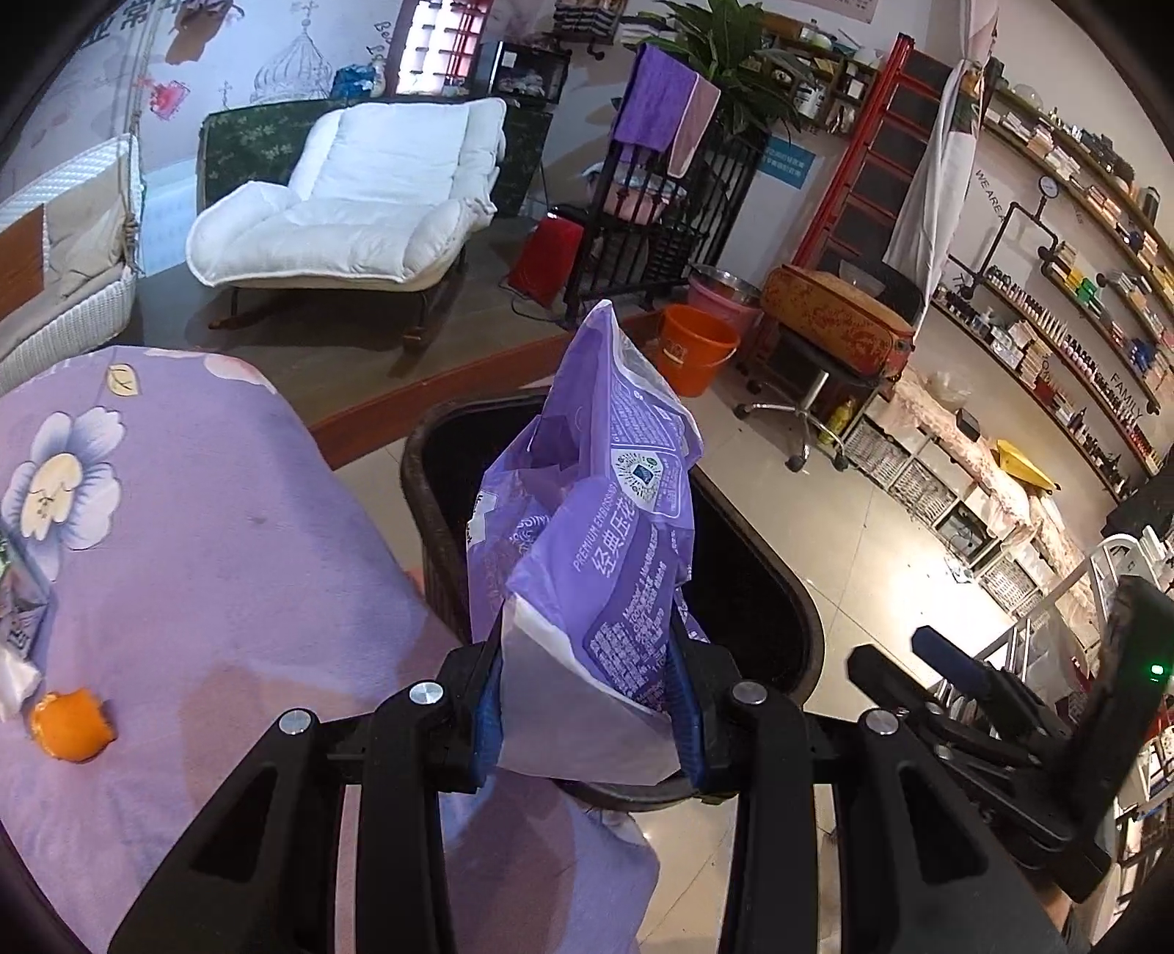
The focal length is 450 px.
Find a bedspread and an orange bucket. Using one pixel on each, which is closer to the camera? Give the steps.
Bedspread: pixel (226, 588), depth ≈ 13.8 cm
Orange bucket: pixel (698, 343), depth ≈ 143.4 cm
Comparison: 13.8 < 143.4
Closer to the camera: bedspread
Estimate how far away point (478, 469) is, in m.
0.354
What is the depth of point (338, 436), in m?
0.911
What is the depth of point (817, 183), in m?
1.456
